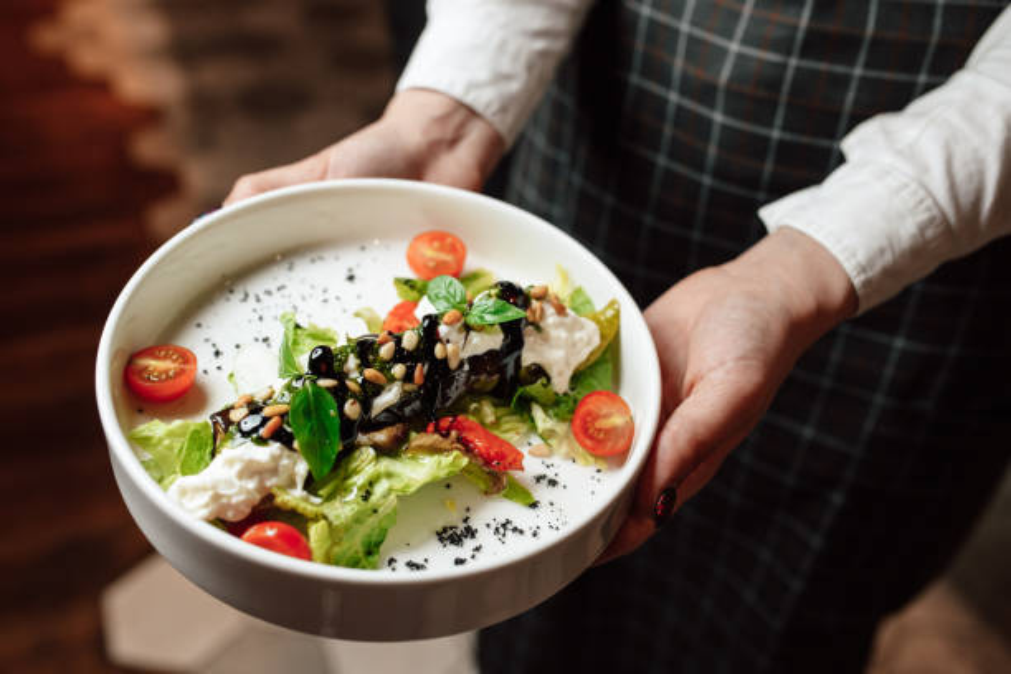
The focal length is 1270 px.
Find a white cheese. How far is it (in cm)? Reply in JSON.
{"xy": [238, 479], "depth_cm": 50.9}
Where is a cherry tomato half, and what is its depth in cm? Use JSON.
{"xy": [161, 372], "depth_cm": 55.4}
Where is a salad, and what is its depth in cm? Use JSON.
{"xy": [392, 410], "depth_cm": 55.1}
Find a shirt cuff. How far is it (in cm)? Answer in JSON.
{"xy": [869, 227], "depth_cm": 62.0}
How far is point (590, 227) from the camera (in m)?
0.829
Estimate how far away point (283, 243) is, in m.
0.631
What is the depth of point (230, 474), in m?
0.508
